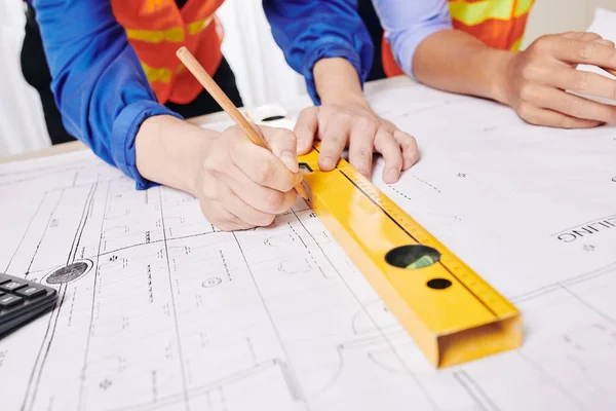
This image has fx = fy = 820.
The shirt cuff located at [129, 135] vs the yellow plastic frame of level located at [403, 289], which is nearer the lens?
the yellow plastic frame of level

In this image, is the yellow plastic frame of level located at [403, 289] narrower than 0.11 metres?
yes

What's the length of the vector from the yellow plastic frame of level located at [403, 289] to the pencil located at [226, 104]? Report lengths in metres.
roughly 0.222 metres

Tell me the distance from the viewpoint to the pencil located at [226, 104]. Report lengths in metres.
roughly 0.690 metres

